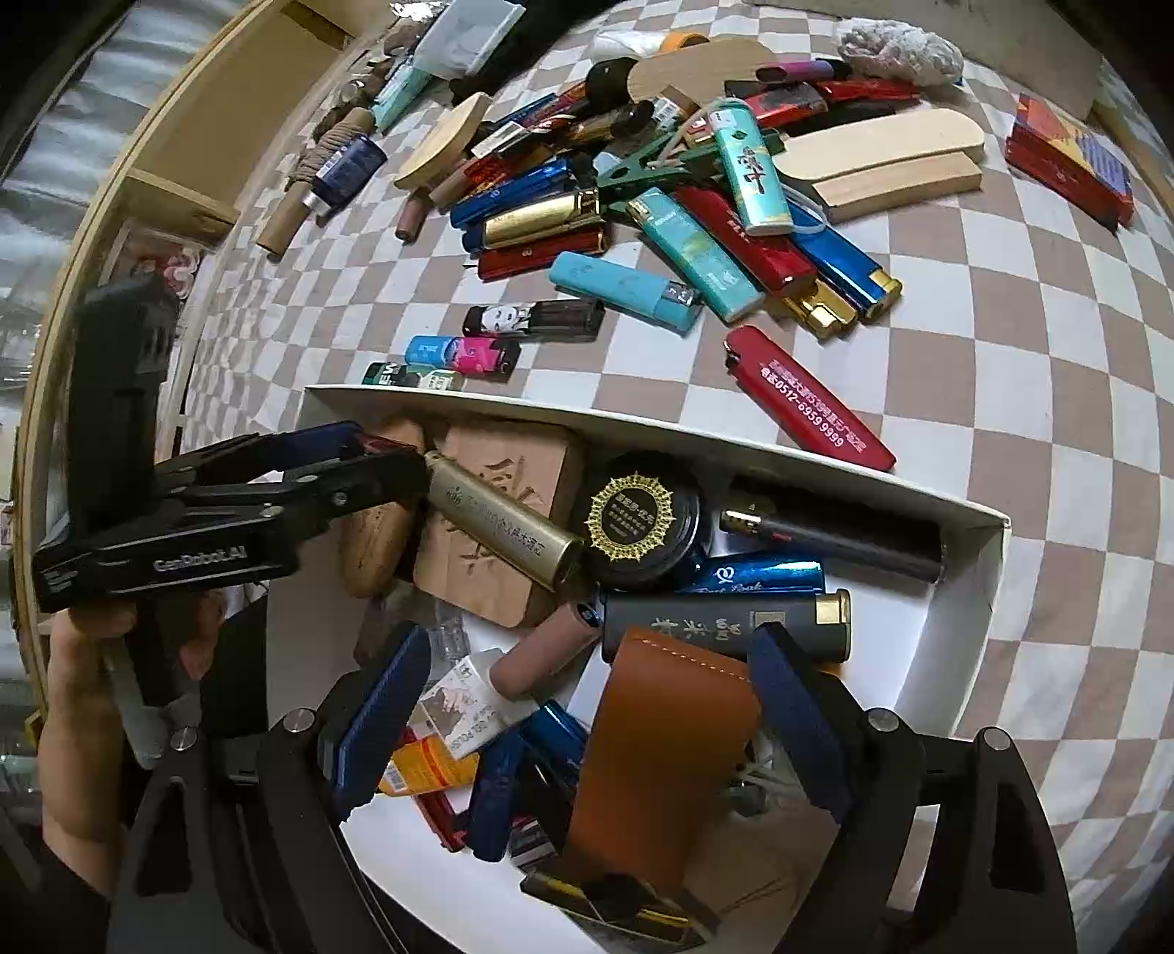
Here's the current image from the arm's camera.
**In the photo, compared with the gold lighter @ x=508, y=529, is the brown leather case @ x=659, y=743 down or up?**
down

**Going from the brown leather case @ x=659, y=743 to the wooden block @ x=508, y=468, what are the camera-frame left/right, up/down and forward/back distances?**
2.0 inches to the left, 3.2 inches up, 1.8 inches forward

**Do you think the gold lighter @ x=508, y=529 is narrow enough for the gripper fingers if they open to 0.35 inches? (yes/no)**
no

